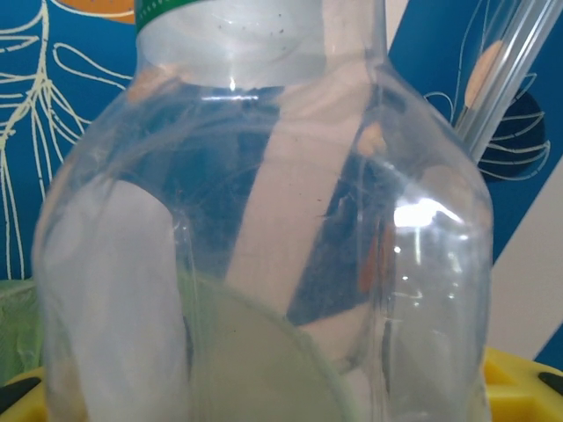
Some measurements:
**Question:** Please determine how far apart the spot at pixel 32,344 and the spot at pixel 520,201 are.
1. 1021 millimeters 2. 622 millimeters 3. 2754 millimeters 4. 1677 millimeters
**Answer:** 2.

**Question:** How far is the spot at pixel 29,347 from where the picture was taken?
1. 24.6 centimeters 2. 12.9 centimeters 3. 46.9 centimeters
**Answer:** 1.

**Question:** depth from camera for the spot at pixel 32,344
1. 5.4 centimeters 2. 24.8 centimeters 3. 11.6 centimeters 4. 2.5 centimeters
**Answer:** 2.

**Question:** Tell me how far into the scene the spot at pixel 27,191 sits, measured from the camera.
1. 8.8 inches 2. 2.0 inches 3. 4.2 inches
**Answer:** 1.

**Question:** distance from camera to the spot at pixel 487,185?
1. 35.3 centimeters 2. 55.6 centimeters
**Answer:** 2.

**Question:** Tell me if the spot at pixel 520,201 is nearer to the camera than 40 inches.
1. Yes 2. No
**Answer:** 1.

